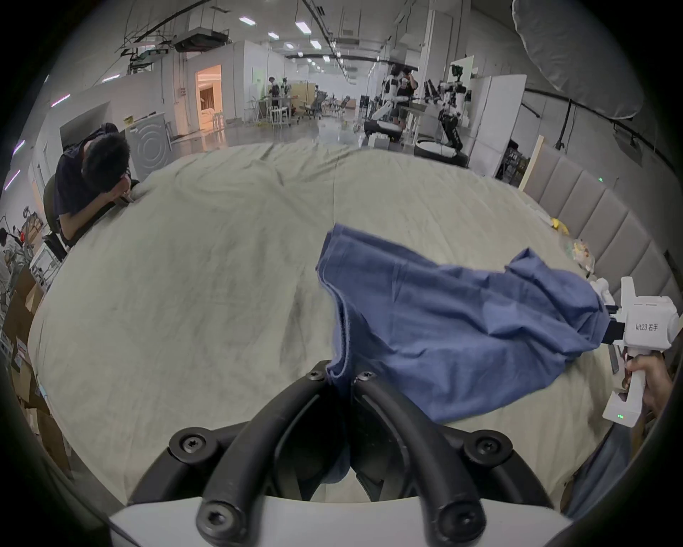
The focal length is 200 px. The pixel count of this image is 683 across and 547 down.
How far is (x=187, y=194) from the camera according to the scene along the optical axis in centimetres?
41.4

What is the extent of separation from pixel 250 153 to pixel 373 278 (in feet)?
2.429

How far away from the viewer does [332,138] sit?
318.0 centimetres

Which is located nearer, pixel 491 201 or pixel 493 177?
pixel 491 201

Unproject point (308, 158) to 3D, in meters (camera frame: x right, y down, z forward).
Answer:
(-0.111, -0.389, 0.603)

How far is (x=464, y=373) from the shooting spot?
0.555 ft

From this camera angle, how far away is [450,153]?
6.643 ft

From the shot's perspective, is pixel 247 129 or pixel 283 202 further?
pixel 247 129

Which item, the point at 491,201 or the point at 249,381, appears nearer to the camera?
the point at 249,381

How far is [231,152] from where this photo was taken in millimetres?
680

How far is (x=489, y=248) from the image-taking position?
1.184 ft

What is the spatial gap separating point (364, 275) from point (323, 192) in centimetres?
26.2

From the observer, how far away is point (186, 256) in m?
0.267

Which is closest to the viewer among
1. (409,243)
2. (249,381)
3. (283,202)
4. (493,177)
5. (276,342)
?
(249,381)

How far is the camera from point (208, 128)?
14.324ft

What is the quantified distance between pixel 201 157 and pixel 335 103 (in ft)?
19.500

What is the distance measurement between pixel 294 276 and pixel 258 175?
1.282 feet

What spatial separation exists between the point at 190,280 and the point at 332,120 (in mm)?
6154

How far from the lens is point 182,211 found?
1.166 ft

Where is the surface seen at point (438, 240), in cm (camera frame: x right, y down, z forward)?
(18.2, -6.4, 35.0)

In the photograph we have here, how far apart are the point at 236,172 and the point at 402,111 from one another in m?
4.003

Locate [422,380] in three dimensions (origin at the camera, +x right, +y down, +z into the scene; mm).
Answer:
(74, 97, 159)

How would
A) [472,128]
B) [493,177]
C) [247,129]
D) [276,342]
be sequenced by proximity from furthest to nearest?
1. [247,129]
2. [472,128]
3. [493,177]
4. [276,342]
